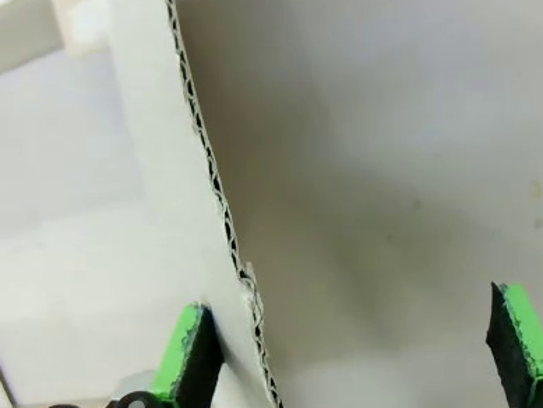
Taking depth into account, what's the distance between the spot at column 76, row 288 and the spot at column 342, row 155? [metres] Tell me briefly. Just about 0.206m.
From the camera, how far is the spot at column 76, row 288? [metres] Answer in a sentence. That's 0.342m.
Is distance camera to the spot at column 292, row 164 smaller than 0.7m? (yes/no) yes
Could you estimate how far the spot at column 342, row 155 is from the camera? [metres] Tell me briefly. About 0.305m.
How far is the spot at column 377, row 16 away from the spot at column 292, row 164? [metres] Tell me briefly. About 0.104m apart.
